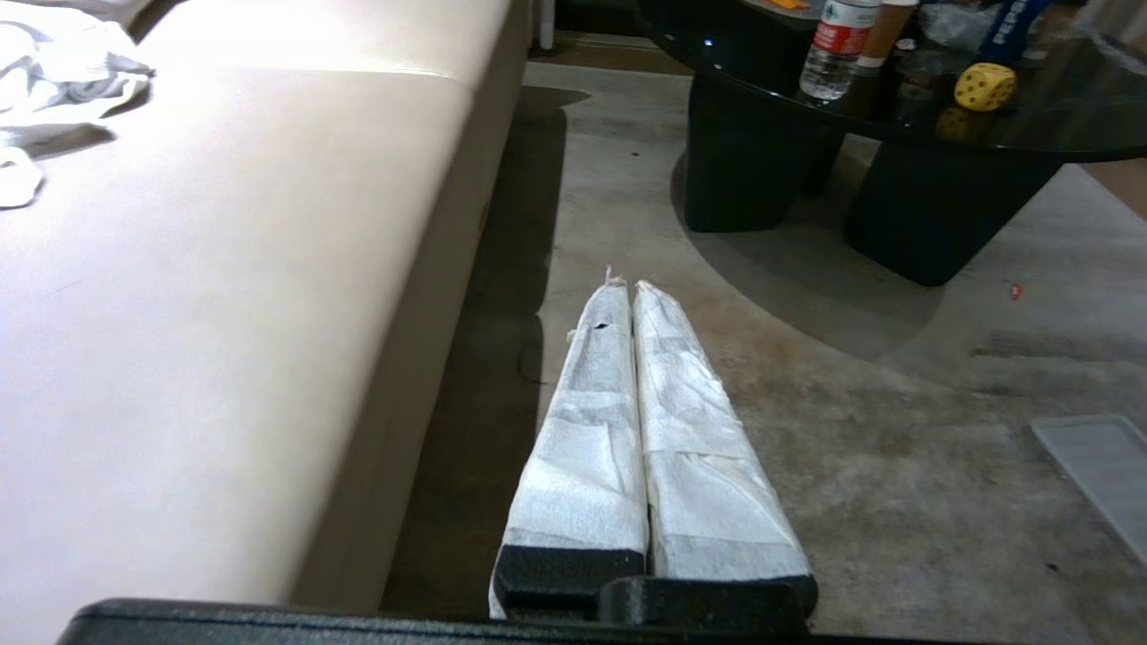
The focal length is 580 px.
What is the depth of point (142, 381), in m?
0.36
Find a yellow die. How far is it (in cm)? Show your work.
Pixel: (986, 86)
Edges: (985, 63), (985, 111)
Size in pixels = 111 − 63 = 48 px
True size ≈ 6.3 cm
Depth = focal length × true size ÷ size in pixels = 580 × 6.3 ÷ 48 = 76.1 cm
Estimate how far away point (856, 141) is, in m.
1.63
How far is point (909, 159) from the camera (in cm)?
111.2
